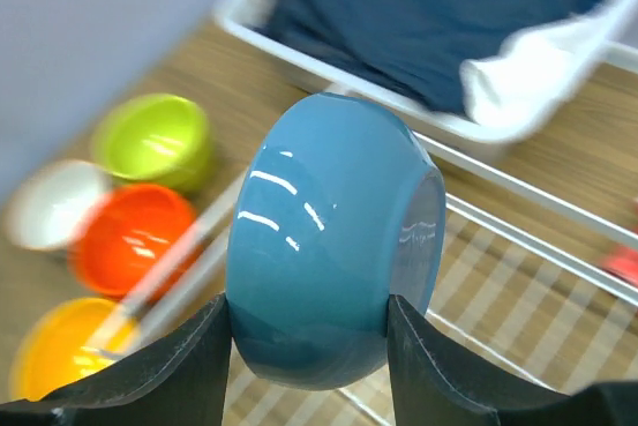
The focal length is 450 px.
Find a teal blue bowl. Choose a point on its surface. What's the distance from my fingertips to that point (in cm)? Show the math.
Where the fingertips would meet: pixel (309, 307), depth: about 14.9 cm
Teal blue bowl: pixel (339, 224), depth: about 12.9 cm
Forward = object depth - fingertip depth = 12.9 - 14.9 = -2.0 cm
Right of the fingertips: about 0.9 cm
Down from the fingertips: about -2.6 cm
Total distance = sqrt(forward^2 + right^2 + down^2) = sqrt((-2.0)^2 + 0.9^2 + (-2.6)^2) = 3.4 cm
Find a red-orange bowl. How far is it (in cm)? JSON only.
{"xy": [134, 226], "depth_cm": 44.1}
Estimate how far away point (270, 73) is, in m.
0.563
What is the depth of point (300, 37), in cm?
44.3
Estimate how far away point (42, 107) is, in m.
0.600
